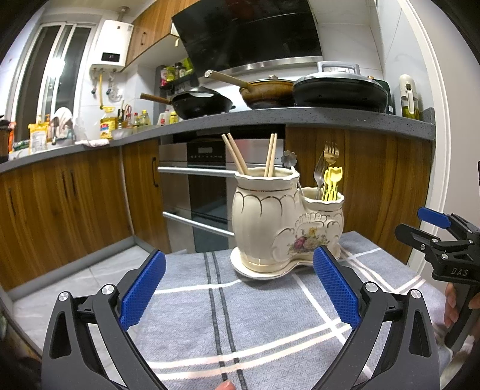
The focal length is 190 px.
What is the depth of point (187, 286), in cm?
23.3
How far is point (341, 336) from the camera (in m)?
0.139
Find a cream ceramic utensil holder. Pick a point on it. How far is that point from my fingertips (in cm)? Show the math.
Where the fingertips would meet: pixel (239, 246), depth ≈ 13.1 cm
Cream ceramic utensil holder: pixel (279, 226), depth ≈ 21.0 cm
Ahead = object depth − fingertip depth = 21.0 − 13.1 = 7.9 cm
Right of the fingertips ≈ 4.6 cm
Down from the fingertips ≈ -0.1 cm
Distance = √(ahead² + right² + down²) = √(7.9² + 4.6² + (-0.1)²) = 9.1 cm
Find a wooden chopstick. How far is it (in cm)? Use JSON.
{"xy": [232, 141], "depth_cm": 23.9}
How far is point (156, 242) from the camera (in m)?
1.014
